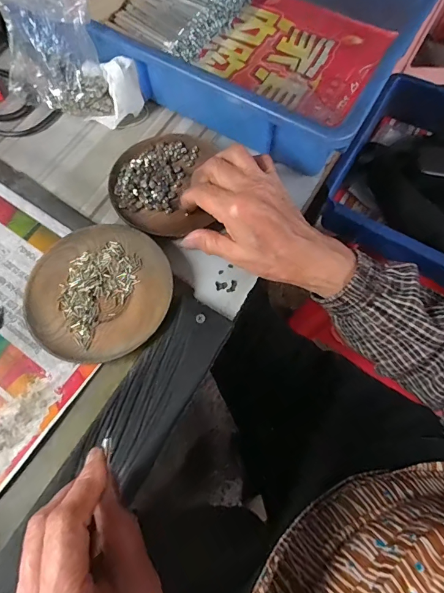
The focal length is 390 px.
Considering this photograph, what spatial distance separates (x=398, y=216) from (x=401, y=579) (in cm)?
41.9

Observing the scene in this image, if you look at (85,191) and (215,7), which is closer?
(85,191)

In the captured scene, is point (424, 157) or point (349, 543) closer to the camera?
point (349, 543)

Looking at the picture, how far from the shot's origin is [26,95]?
397mm

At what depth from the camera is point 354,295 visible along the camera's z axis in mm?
303

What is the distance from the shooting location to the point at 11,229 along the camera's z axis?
1.143 ft

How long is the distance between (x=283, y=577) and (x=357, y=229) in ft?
1.187

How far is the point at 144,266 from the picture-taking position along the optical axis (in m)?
0.329

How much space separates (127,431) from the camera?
28.6cm

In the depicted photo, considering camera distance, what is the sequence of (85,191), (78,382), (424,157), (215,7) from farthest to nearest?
(424,157), (215,7), (85,191), (78,382)

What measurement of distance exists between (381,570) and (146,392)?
0.189 m

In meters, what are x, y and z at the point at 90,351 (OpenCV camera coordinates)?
(-0.100, 0.040, 0.302)

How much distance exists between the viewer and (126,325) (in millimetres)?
312

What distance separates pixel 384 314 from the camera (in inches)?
11.88

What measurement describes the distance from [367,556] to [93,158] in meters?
0.404

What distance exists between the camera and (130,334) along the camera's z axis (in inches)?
12.08

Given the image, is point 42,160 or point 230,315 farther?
point 42,160

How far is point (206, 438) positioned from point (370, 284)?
696 millimetres

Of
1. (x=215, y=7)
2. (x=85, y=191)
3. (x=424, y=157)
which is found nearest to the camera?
(x=85, y=191)

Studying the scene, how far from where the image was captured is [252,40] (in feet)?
1.474

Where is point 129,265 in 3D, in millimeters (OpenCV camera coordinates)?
(-79, -28, 329)

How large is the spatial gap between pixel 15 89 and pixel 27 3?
9.3cm

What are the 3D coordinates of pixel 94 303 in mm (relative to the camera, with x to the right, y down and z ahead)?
(-104, 4, 319)
